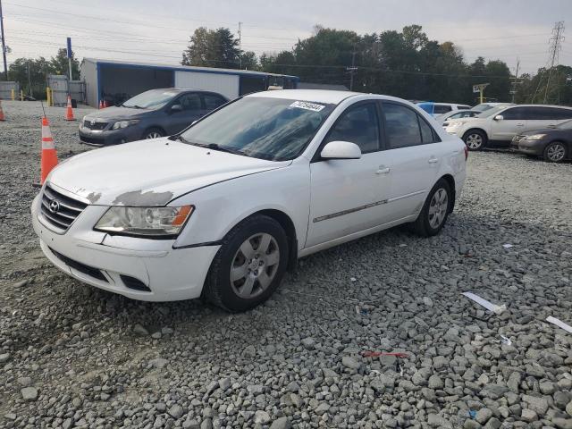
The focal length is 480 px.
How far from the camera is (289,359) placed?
3.04 metres

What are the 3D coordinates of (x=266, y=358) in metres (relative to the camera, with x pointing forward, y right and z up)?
(3.03, -0.12, -0.91)

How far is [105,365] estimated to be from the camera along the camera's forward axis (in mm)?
2873

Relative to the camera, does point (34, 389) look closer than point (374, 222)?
Yes

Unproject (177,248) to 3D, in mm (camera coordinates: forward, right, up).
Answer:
(2998, -677, -215)

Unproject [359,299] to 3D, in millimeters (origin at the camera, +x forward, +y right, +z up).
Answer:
(3912, 600, -695)

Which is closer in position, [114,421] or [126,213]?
[114,421]

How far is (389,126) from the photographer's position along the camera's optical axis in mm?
4824

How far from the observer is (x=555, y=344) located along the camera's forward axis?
3406 mm

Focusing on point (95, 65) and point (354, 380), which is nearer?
point (354, 380)

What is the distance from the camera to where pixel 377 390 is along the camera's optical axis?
2.81 metres

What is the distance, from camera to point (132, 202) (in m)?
3.04

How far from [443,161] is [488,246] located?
1087 millimetres

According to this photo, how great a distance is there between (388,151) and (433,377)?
2.38 m

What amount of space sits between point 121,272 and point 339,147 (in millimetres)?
1920

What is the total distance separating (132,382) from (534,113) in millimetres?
16201

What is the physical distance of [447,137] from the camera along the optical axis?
5.71 m

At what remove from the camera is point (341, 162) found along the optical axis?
4.09m

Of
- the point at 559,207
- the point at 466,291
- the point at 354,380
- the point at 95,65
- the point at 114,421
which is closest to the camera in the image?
the point at 114,421

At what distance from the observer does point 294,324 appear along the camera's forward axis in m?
3.45

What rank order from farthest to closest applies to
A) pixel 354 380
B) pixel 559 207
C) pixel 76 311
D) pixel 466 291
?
1. pixel 559 207
2. pixel 466 291
3. pixel 76 311
4. pixel 354 380

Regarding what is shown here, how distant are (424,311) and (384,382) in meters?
1.08

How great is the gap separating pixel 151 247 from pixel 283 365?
1.10m
